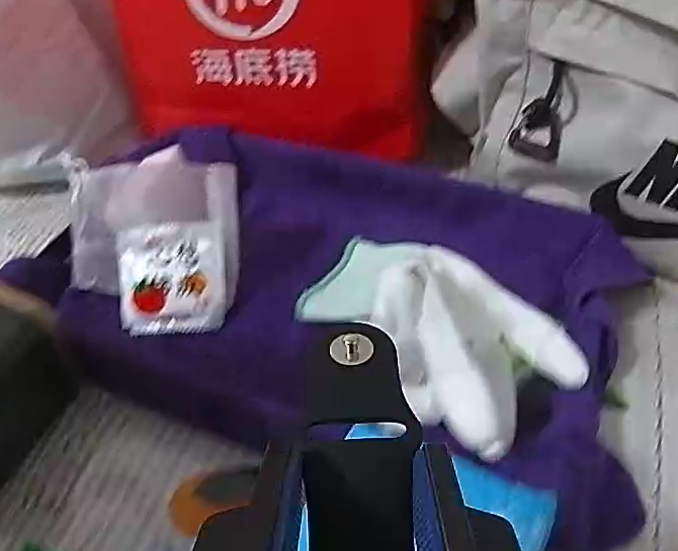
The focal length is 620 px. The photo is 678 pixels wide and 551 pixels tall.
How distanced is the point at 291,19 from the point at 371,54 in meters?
0.059

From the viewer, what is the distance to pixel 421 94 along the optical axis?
436mm

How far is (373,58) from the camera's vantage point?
0.401 metres

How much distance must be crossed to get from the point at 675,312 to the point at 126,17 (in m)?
0.439

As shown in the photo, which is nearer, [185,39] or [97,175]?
[97,175]

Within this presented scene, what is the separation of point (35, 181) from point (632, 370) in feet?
1.537

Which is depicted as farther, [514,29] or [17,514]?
[514,29]

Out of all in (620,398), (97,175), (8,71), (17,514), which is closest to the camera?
(17,514)

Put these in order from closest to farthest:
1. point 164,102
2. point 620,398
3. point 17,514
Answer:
1. point 17,514
2. point 620,398
3. point 164,102

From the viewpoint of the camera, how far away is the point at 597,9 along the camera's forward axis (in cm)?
31.7

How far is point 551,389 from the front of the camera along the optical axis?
28.7 cm

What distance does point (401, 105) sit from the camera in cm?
42.1

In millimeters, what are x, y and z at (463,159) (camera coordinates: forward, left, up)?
(500, -102, 96)

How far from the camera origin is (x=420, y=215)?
413 millimetres

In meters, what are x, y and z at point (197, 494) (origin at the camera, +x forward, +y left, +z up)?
(0.283, 0.069, -0.105)

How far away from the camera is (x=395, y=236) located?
409 mm

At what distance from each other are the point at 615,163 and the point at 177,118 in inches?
12.91

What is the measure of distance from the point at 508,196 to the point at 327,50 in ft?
0.511

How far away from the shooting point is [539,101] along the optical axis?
35.6cm

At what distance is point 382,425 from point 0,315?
0.810ft

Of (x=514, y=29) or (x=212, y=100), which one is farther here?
(x=212, y=100)

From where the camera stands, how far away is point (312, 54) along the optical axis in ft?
1.338

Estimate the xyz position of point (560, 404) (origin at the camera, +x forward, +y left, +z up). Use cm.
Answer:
(27.6, -10.4, -6.0)
